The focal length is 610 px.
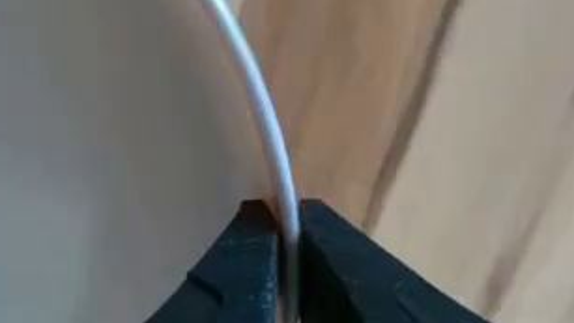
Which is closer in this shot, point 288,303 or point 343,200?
point 288,303

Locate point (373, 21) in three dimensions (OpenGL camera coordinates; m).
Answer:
(0.018, 0.029, -0.127)

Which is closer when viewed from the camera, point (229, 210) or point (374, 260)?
point (374, 260)

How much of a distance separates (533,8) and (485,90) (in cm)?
1.9

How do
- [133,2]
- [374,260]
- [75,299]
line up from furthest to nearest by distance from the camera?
[75,299] > [133,2] > [374,260]

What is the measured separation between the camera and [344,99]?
13.4 centimetres

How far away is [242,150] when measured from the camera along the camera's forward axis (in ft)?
0.382

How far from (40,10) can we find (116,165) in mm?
36

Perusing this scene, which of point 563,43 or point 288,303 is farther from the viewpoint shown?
point 563,43

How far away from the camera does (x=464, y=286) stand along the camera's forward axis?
0.158 metres

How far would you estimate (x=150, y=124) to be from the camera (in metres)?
0.124

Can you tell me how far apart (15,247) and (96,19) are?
0.190ft

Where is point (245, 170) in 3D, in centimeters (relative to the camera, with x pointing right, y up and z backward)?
(-0.8, -0.2, -11.7)

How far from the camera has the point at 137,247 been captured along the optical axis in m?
0.133

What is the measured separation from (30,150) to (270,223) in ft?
0.207

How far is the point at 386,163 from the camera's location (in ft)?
0.464

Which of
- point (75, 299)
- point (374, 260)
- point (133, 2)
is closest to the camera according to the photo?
point (374, 260)

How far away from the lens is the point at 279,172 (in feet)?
0.331

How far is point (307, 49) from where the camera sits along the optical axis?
12.8cm

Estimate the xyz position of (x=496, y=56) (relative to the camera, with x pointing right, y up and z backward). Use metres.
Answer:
(0.044, 0.022, -0.133)

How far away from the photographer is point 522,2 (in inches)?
5.04

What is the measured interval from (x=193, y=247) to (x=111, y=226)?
0.021 metres

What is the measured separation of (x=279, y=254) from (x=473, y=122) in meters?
0.069
